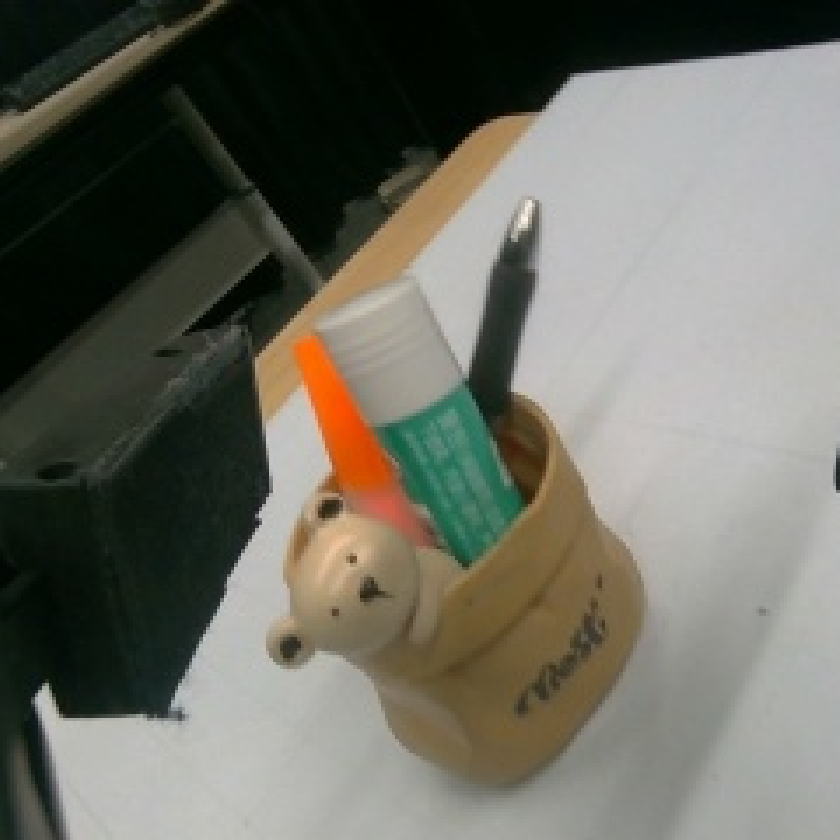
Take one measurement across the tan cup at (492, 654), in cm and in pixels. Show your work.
True size ≈ 8.0 cm
Opposite edges: (428, 756), (590, 502)
Apparent size = √((590 − 428)² + (756 − 502)²) = 301 px
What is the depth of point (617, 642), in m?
0.21
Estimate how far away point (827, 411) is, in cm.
25.2
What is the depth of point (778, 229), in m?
0.33
